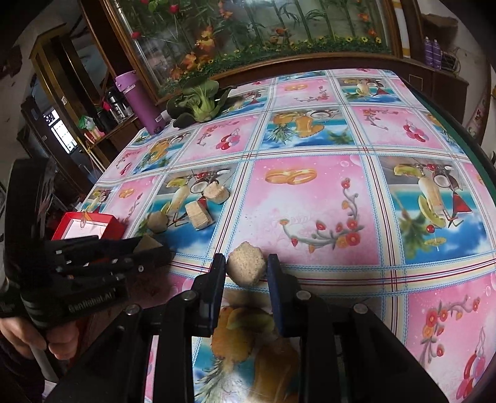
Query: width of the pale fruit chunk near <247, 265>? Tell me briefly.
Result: The real-world width of the pale fruit chunk near <247, 265> is close to 2.6 cm.
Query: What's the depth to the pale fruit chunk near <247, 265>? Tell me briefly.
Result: From the viewpoint of this photo, the pale fruit chunk near <247, 265> is 11.1 cm away.
